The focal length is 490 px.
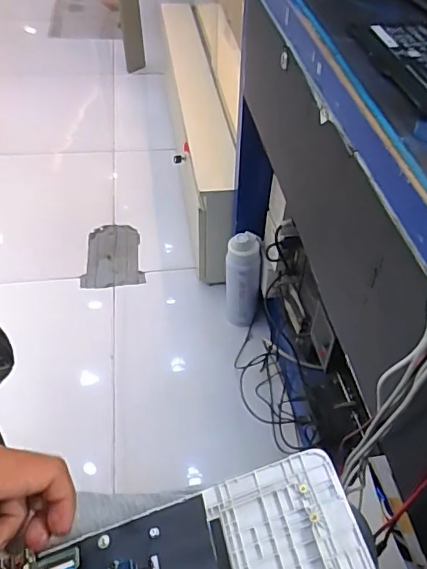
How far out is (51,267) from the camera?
2.19 meters

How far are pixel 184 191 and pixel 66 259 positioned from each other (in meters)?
0.60

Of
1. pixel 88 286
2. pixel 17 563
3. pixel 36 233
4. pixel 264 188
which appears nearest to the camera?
pixel 17 563

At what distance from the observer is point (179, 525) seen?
0.932 ft

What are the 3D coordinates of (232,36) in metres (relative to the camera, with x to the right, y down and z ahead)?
(0.068, -0.868, 1.742)

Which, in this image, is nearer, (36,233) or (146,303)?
(146,303)

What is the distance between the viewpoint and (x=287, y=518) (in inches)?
10.69

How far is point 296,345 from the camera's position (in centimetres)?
105.6

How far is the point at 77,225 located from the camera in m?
2.13

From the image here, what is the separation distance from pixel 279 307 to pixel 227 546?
86.3 cm

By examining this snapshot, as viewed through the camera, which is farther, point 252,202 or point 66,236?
point 66,236

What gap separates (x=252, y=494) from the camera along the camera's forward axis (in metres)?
0.28

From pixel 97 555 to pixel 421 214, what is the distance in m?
0.30

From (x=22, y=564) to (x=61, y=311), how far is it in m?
1.14

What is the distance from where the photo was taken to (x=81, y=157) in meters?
1.92

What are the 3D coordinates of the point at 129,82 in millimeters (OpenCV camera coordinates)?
(-384, -929, 2321)

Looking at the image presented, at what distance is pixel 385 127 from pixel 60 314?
45.68 inches

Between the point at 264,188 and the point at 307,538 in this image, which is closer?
the point at 307,538

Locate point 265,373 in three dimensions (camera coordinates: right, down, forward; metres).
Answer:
(0.121, 0.206, 1.132)

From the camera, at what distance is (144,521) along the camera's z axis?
0.29m

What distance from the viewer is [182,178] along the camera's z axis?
2.03 metres

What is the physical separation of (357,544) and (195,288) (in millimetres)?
1153

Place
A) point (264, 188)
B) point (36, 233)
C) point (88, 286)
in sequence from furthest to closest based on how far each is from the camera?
point (36, 233) → point (88, 286) → point (264, 188)
